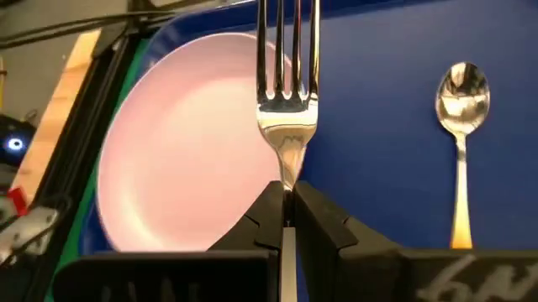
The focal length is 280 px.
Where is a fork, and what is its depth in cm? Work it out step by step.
Location: (287, 111)
Edges: (258, 104), (317, 104)
Size in the image = 317 - 258 = 59 px
Physical size: about 2.3 cm
Distance from the camera = focal length * physical size / size in the image = 280 * 2.3 / 59 = 10.9 cm
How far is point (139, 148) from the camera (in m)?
0.33
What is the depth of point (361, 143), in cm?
24.1
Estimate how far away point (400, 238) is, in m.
0.21
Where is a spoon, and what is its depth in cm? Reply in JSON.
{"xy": [462, 99], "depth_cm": 21.9}
